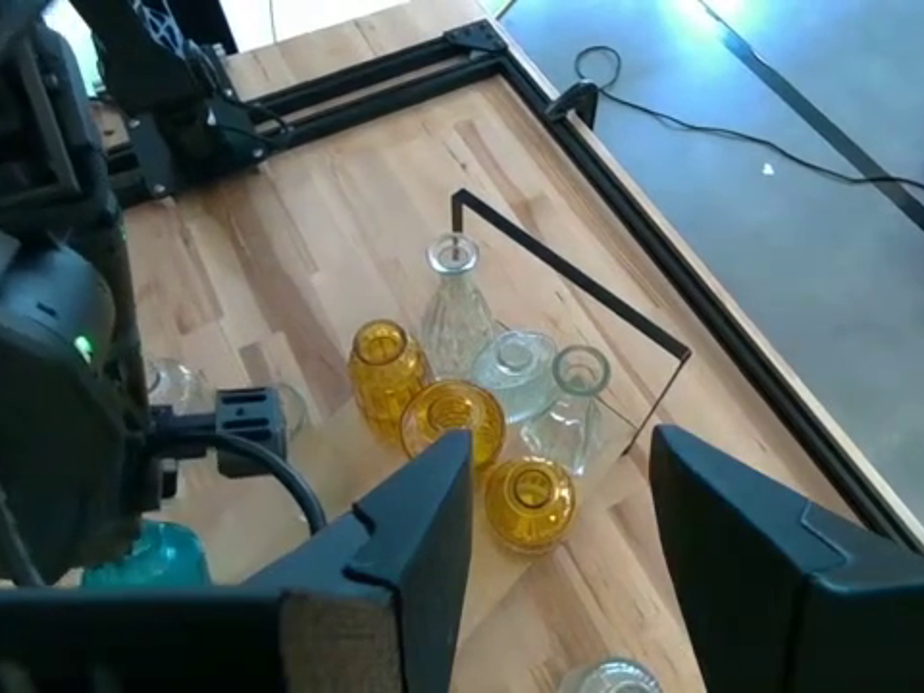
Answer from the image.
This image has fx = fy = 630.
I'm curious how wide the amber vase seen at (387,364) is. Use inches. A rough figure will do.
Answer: 2
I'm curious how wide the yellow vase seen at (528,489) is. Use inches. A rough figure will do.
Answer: 2
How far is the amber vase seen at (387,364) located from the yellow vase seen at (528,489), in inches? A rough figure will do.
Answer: 5
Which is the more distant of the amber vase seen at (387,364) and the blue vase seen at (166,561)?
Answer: amber vase
